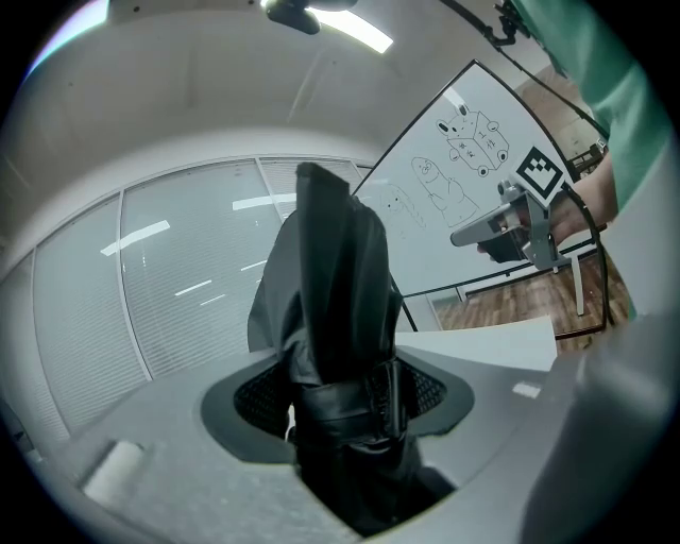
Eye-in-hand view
Query: Tell which is farther away: the spot at (401, 247) or the umbrella near (341, 309). Answer in a sentence.
Result: The more distant is the spot at (401, 247).
